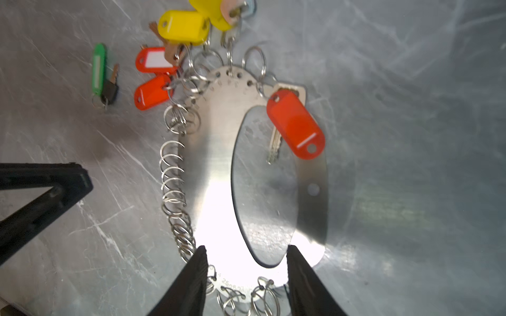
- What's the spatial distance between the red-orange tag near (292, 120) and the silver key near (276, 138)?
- approx 0.7 in
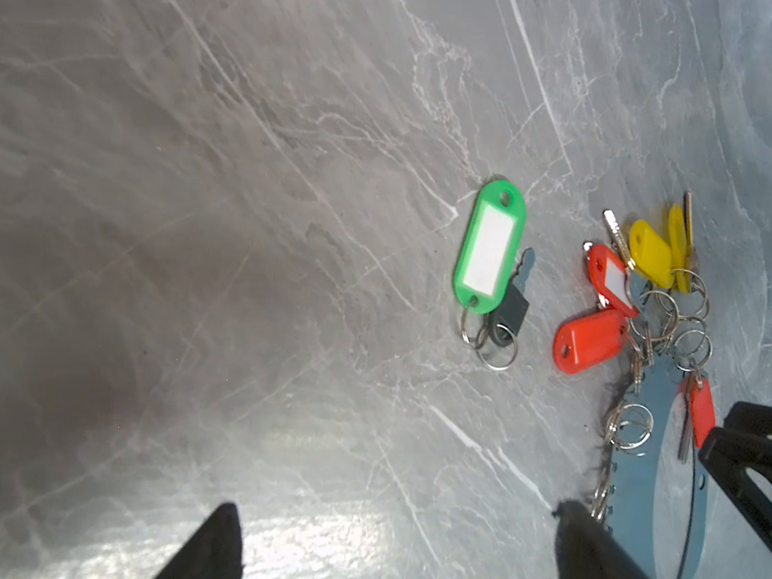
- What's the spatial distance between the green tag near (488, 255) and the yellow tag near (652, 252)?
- approx 4.4 in
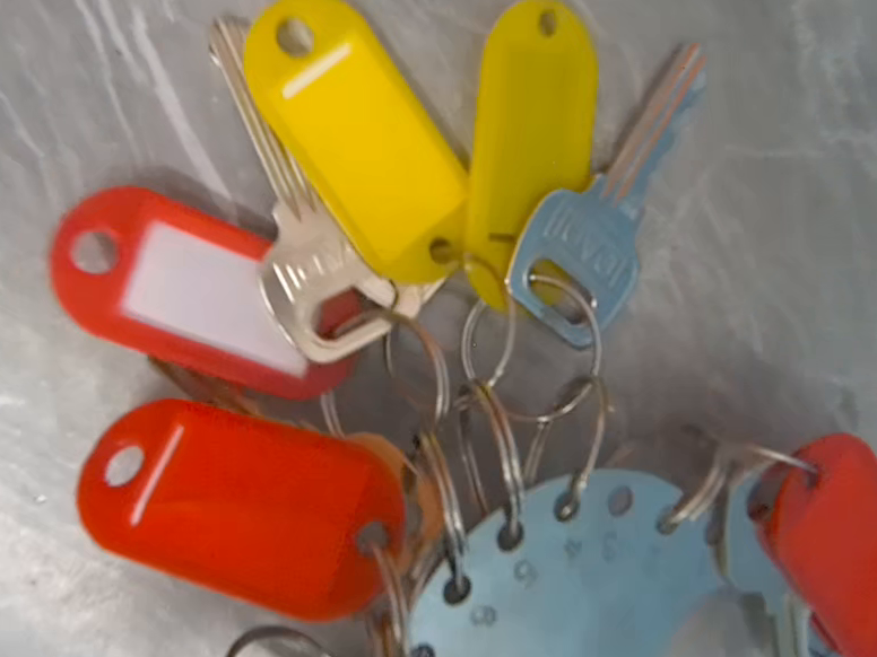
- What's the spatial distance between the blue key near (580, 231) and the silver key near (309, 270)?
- approx 1.8 in
